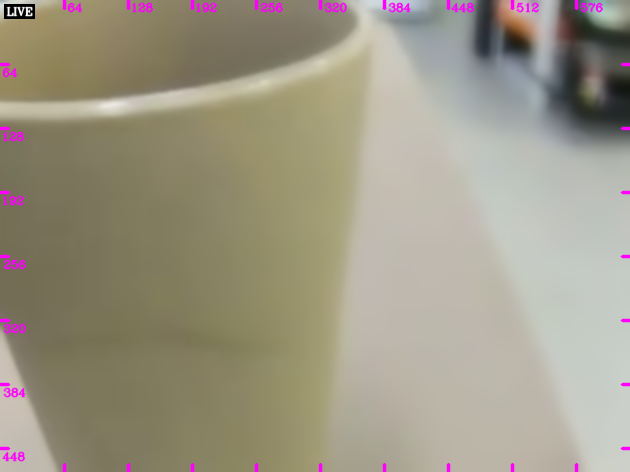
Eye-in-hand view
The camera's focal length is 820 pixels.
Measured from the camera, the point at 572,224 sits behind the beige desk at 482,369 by 184 centimeters.
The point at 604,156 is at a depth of 250 centimeters.
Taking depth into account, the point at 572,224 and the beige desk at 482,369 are 194 centimeters apart.
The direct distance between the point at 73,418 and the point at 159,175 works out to 6 centimeters.
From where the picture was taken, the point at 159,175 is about 12 centimeters away.
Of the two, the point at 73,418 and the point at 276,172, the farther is the point at 73,418.
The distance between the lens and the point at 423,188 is 43 centimeters.
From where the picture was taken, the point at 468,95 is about 292 centimeters away.
